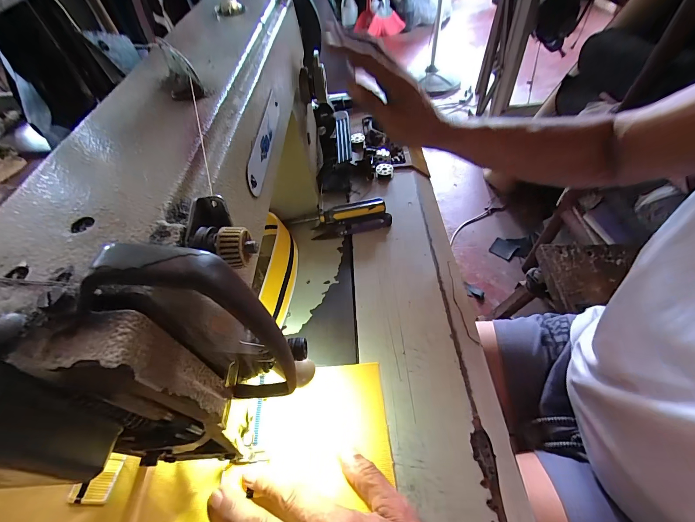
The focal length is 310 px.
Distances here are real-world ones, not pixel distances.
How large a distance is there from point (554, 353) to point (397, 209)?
0.948 feet

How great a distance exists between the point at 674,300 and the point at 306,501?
0.325 meters

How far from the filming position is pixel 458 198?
1.557 metres

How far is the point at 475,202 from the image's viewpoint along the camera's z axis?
1.526 metres

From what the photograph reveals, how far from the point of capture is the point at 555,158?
15.30 inches

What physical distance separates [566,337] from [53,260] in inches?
20.72

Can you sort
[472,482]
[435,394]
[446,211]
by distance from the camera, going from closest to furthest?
[472,482], [435,394], [446,211]

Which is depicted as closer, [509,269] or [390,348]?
[390,348]

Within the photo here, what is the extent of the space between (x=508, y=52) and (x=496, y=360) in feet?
5.538

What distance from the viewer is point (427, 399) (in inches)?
10.49

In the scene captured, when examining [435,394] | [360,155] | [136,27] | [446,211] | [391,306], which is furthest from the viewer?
[446,211]

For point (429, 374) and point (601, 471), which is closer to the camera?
point (429, 374)

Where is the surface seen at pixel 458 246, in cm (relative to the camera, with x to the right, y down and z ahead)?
(48.3, -6.2, 136.3)

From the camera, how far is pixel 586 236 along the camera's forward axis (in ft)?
3.009

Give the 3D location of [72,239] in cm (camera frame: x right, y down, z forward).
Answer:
(-9.0, -0.7, 10.3)

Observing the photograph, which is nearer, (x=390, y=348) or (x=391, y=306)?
(x=390, y=348)

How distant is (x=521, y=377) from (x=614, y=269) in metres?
0.433

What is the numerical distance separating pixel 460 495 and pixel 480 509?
14mm

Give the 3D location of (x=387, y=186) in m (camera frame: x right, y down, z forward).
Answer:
(0.058, -0.107, 0.452)

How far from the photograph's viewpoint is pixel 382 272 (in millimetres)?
358

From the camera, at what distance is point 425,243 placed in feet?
1.229

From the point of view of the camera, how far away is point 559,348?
42.6 cm

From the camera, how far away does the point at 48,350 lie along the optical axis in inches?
3.06
